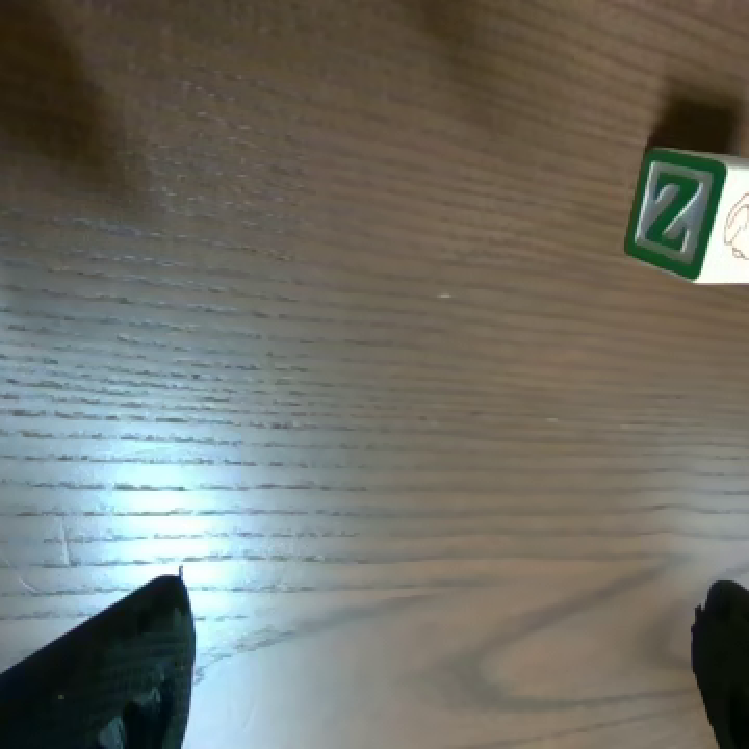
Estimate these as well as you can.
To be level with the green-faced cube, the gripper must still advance ninety-four millimetres.
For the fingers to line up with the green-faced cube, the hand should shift sixty-six millimetres to the right.
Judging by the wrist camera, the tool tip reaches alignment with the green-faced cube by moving up.
